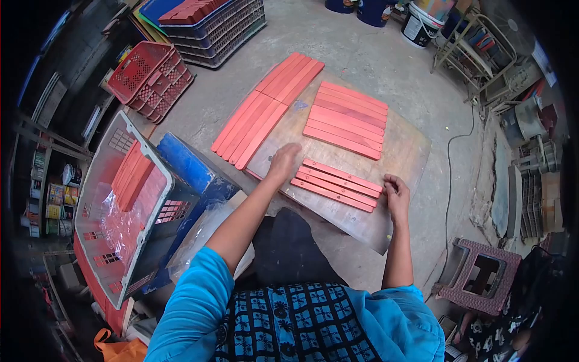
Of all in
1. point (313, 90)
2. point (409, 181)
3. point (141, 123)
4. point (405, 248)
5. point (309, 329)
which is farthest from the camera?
point (141, 123)

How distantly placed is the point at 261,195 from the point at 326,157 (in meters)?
0.23

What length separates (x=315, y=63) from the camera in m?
0.54

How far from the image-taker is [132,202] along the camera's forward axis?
0.43 metres

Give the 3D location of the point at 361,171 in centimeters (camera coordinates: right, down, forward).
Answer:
(18.9, -3.9, 48.3)

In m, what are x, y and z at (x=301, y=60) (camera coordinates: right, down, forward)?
(0.034, -0.428, 0.532)

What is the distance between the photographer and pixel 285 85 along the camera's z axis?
51.3 centimetres

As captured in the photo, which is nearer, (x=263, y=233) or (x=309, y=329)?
(x=309, y=329)

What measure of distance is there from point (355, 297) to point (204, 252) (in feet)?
0.81

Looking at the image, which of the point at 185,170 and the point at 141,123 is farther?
the point at 141,123

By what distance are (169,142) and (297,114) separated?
1.529 feet

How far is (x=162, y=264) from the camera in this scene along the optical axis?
0.50 m

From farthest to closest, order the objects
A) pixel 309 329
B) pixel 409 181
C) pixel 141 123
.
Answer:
pixel 141 123
pixel 409 181
pixel 309 329

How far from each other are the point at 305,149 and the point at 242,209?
10.05 inches

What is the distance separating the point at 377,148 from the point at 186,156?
1.969ft

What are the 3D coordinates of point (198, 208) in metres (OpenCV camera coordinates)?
(-0.304, 0.075, 0.546)

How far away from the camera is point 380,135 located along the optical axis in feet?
1.59

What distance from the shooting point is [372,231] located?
0.46 m

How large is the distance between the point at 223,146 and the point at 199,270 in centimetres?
36.0

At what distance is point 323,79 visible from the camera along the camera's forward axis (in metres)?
0.53

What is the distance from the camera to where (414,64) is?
0.88 m

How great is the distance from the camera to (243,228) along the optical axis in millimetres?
313

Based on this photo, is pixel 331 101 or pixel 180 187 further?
pixel 331 101
